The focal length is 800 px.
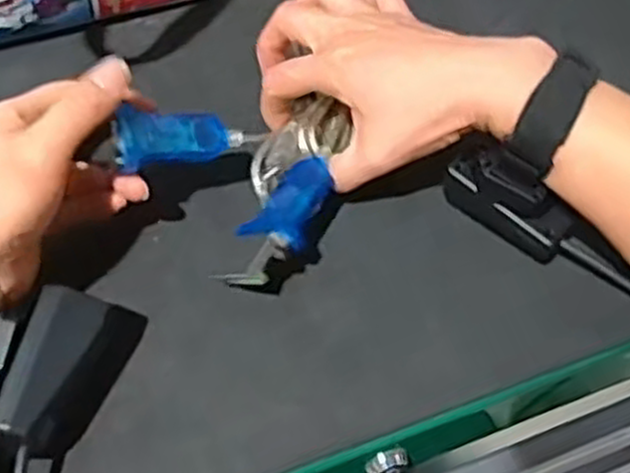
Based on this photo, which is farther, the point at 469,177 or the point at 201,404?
the point at 469,177

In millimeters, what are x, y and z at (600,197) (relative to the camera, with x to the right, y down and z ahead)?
(137, -19, 374)

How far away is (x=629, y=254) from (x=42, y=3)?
38.2 centimetres

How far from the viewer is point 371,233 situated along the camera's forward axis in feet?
1.453

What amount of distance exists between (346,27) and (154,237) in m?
0.154

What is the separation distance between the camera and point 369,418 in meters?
0.386

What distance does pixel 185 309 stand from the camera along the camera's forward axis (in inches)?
16.06

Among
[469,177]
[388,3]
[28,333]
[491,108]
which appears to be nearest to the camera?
[28,333]

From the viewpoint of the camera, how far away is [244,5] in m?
0.574

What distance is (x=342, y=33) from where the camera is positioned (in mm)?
427

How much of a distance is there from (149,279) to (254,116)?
11.7 centimetres

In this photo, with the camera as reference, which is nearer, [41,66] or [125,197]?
[125,197]

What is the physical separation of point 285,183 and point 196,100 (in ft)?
0.331

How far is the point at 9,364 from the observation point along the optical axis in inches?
13.32

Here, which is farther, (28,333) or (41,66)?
(41,66)

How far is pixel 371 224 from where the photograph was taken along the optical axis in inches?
17.47

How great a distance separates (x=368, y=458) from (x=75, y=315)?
0.152 meters

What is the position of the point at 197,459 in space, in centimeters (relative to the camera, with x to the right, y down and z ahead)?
(-5.2, 10.1, 36.4)

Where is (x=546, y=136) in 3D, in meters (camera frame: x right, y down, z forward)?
(0.110, -0.047, 0.370)

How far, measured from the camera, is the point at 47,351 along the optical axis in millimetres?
343

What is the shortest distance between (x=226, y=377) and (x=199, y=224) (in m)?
0.091

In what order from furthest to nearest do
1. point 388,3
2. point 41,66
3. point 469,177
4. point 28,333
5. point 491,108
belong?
point 41,66
point 388,3
point 469,177
point 491,108
point 28,333

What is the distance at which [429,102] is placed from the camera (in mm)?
393
